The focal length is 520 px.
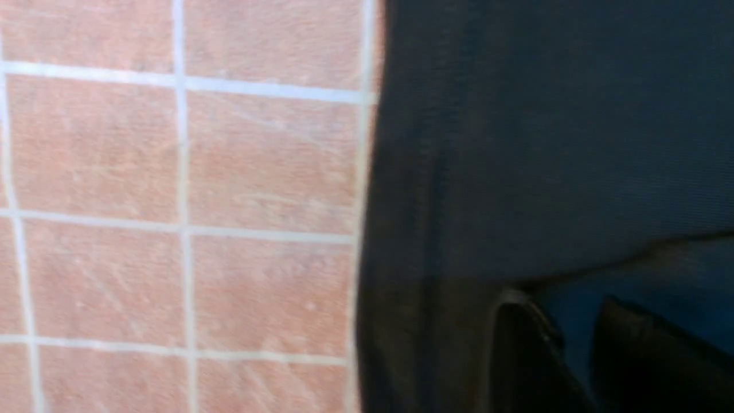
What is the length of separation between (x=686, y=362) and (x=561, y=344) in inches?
2.21

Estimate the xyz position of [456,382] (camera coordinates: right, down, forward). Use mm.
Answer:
(26, 50, 152)

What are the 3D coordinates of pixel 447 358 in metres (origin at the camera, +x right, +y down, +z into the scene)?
(0.023, 0.042, 0.150)

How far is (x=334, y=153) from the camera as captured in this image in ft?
0.463

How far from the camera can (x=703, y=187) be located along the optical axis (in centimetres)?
13.4

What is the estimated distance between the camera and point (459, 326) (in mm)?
147

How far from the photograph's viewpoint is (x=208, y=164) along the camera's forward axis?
0.142 meters

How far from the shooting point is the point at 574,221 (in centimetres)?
13.7

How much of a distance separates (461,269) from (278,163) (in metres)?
0.058

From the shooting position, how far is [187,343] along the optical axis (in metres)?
0.156

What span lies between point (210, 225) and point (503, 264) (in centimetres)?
8.2

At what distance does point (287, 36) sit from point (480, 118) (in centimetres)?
5.4

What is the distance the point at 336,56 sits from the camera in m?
0.135

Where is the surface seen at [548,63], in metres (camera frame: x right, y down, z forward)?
(0.046, -0.038, 0.132)

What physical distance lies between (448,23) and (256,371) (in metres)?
0.114

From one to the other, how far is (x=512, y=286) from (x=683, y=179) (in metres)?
0.051

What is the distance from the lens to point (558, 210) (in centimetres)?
13.7

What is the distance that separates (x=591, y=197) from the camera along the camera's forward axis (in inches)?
5.36
